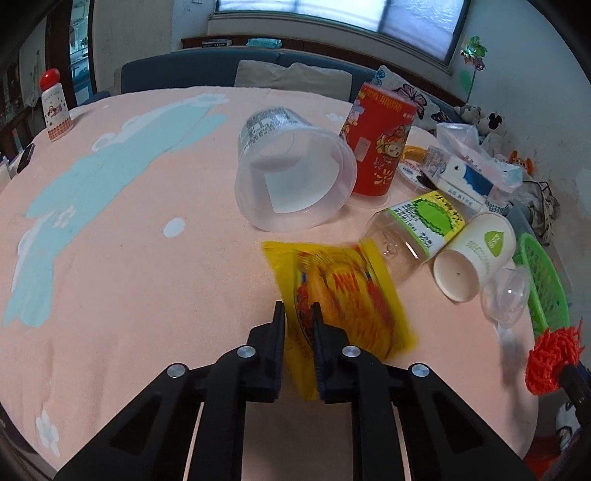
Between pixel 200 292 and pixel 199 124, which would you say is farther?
pixel 199 124

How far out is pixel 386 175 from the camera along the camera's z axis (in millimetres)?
205

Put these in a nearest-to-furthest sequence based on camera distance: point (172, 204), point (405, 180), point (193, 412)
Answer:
point (193, 412) < point (172, 204) < point (405, 180)

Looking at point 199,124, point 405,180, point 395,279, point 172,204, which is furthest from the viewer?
point 199,124

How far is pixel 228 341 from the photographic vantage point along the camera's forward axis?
5.23 inches

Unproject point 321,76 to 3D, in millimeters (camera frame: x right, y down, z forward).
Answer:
(131, -846, 855)

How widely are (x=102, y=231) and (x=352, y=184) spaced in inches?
9.12

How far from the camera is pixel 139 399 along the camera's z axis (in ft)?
0.157

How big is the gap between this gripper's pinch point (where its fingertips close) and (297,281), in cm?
1.8

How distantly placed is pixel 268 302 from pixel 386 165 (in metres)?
0.163

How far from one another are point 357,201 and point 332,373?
0.189m

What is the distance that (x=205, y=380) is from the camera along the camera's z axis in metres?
0.068

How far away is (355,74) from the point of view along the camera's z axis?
2.926ft

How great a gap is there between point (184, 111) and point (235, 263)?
0.334m

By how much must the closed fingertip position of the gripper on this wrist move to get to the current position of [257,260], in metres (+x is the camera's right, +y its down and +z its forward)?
(-0.028, -0.028, 0.040)

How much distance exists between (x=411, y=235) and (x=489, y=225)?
101mm

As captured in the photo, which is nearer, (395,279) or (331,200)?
(395,279)

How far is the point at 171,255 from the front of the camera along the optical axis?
0.161 metres

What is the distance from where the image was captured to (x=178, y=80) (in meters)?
0.899

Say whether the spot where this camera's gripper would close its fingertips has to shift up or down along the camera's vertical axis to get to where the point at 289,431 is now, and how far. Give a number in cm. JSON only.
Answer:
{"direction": "down", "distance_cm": 7.2}

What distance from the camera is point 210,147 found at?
25.3 centimetres

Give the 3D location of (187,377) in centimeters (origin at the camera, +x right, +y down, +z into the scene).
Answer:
(-3.7, 4.3, 6.4)

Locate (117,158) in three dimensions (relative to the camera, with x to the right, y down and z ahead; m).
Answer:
(-0.246, -0.130, 0.224)

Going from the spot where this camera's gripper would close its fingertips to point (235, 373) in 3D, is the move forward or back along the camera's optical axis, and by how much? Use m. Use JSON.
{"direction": "back", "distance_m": 0.064}

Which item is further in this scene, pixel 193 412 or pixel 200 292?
pixel 200 292

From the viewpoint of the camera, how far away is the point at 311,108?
1.258 ft

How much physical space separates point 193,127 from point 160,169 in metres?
0.111
